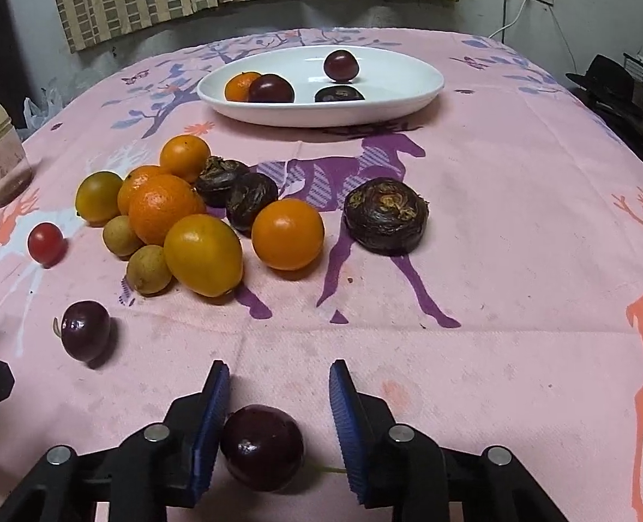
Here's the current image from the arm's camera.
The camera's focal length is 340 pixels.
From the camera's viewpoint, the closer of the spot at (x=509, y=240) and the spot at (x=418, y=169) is the spot at (x=509, y=240).
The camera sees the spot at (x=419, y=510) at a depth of 4.8 cm.
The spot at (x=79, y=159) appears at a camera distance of 29.1 cm.
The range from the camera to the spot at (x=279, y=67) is 38.6 cm.
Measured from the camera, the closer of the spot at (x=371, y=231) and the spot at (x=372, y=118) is the spot at (x=371, y=231).
